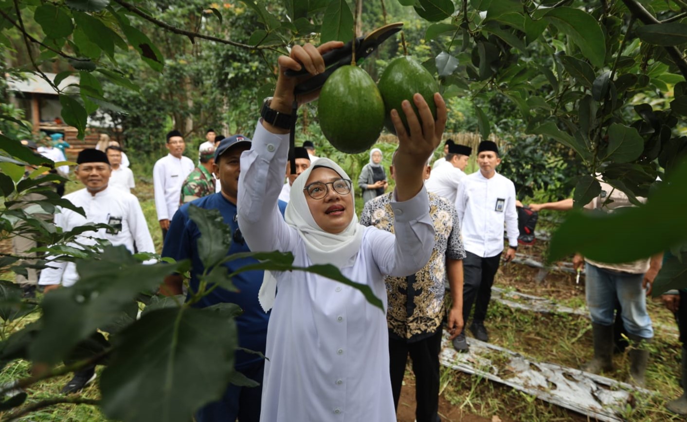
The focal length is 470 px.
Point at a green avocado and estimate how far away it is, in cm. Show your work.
Pixel: (350, 109)
Opposite edges: (347, 66), (354, 153)
Size in pixels = √((354 - 347)² + (153 - 66)²) = 87 px
Real size ≈ 15.7 cm
Distance = focal length × real size / size in pixels = 470 × 15.7 / 87 = 84.8 cm
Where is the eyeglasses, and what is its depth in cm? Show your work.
Pixel: (324, 189)
Opposite edges: (303, 189), (350, 185)
Size in pixels = √((350 - 303)² + (189 - 185)²) = 47 px
Real size ≈ 14.8 cm
Distance = focal length × real size / size in pixels = 470 × 14.8 / 47 = 148.0 cm
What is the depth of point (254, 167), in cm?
109.5
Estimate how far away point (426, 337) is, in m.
1.922
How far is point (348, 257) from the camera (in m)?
1.448
